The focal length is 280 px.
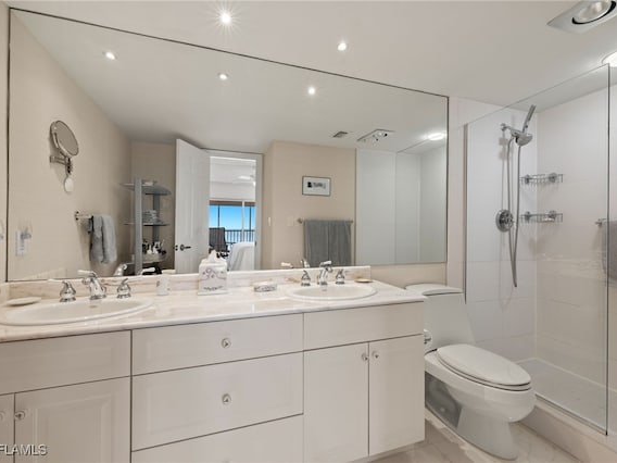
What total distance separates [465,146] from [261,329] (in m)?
2.04

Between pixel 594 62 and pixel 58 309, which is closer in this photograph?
pixel 58 309

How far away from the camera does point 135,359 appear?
40.5 inches

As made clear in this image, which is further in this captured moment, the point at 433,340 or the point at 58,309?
the point at 433,340

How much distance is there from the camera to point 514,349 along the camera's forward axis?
7.19ft

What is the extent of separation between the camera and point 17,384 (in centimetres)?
93

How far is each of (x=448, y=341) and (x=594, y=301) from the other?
1.09 m

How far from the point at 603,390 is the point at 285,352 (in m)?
2.08

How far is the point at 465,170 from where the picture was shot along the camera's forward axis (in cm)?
213

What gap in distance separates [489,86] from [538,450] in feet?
7.52

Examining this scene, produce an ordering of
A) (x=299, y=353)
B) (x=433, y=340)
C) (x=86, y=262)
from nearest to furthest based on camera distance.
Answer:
1. (x=299, y=353)
2. (x=86, y=262)
3. (x=433, y=340)

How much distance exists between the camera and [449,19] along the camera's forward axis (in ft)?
4.21

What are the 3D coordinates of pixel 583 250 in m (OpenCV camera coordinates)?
(1.99, 0.14, 1.91)

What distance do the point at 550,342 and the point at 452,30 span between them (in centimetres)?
235

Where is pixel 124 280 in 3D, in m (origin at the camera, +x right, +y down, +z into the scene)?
(-0.92, 0.25, 1.42)

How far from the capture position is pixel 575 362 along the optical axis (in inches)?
75.2

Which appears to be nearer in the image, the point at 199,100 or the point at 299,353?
the point at 299,353

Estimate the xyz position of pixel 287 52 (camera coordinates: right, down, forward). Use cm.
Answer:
(-12, -101, 157)

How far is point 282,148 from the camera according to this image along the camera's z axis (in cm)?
178

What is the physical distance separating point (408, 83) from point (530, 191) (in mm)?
1329

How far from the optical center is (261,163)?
1719 millimetres

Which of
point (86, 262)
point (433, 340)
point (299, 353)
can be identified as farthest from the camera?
point (433, 340)

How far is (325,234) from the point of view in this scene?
1849 millimetres
